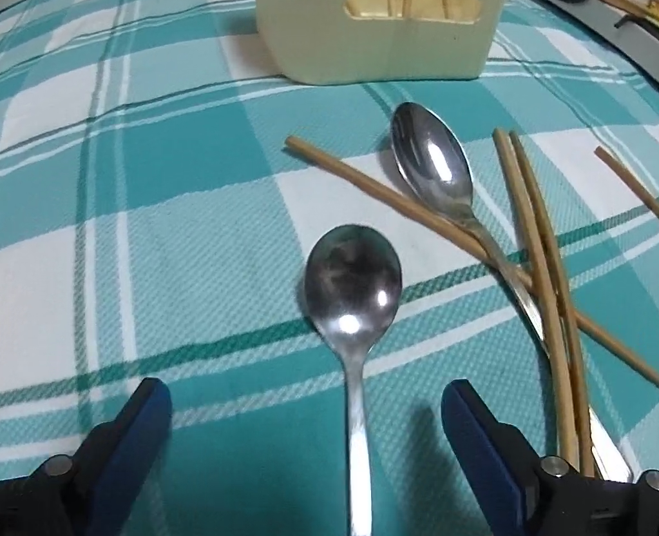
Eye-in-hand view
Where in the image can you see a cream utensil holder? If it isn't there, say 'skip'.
(372, 18)
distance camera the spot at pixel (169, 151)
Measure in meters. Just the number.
0.190
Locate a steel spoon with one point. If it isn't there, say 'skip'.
(353, 288)
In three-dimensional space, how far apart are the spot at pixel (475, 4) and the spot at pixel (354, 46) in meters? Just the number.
0.089
